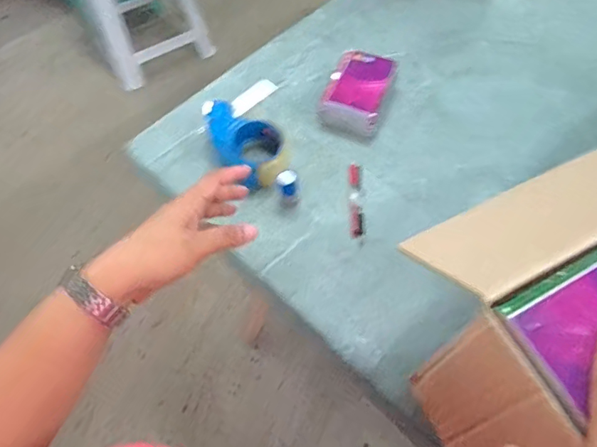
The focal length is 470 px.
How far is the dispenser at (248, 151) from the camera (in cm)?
73.7
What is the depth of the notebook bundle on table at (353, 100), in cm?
80.1
